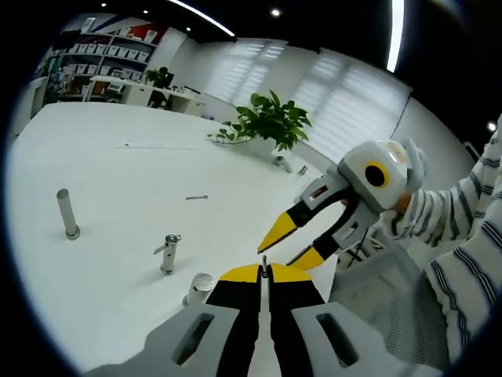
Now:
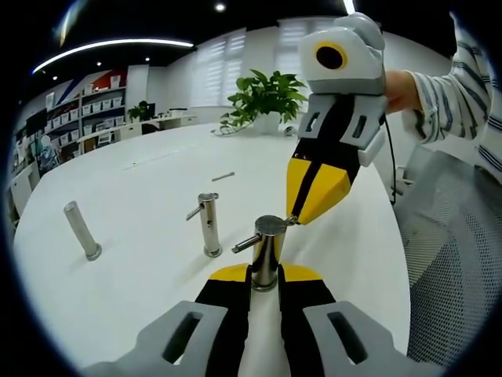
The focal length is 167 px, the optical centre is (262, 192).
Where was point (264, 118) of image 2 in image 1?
[260, 141]
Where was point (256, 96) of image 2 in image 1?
[263, 117]
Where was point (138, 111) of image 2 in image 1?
[156, 75]
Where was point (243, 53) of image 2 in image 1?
[273, 64]
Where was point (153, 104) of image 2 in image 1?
[172, 75]
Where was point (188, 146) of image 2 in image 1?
[181, 144]
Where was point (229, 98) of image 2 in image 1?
[238, 108]
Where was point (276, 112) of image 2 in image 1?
[274, 140]
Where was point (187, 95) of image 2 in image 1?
[206, 80]
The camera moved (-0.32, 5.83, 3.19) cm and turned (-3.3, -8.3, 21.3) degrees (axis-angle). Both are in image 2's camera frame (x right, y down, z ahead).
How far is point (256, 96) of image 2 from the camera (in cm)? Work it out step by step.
In image 1: (263, 117)
Lens distortion: too large to triangulate
Depth by eye ≈ 71.1 cm
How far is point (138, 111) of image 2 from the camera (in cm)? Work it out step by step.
In image 1: (156, 75)
Lens distortion: too large to triangulate
Depth by eye ≈ 213.4 cm
